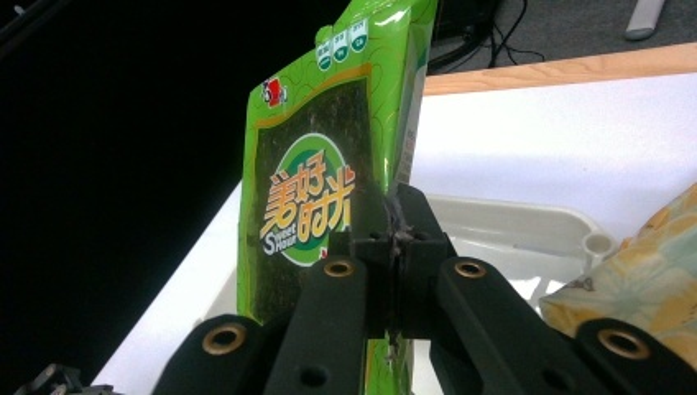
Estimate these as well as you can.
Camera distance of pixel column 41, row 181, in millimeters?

802 millimeters.

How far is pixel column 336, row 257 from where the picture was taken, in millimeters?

75 millimeters.

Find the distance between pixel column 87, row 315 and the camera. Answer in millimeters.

868 millimeters.

